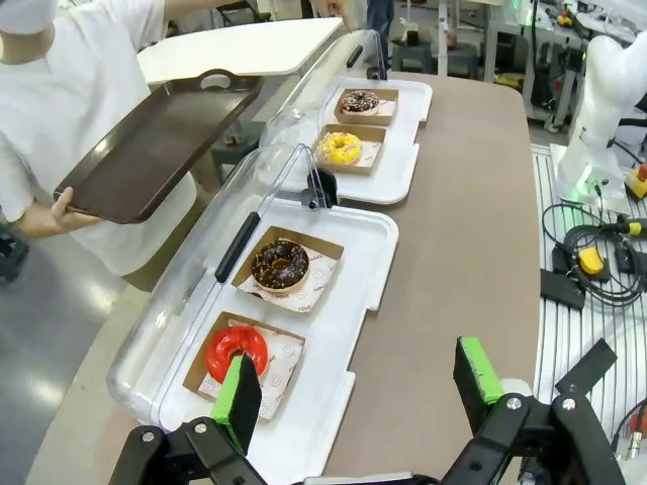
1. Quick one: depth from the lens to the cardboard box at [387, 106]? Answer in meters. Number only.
0.858
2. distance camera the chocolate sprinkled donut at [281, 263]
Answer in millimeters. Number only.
580
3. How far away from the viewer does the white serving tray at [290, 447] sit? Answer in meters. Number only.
0.424
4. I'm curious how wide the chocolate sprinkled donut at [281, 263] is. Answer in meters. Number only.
0.093
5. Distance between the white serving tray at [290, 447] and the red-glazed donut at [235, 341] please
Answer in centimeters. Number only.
16.8
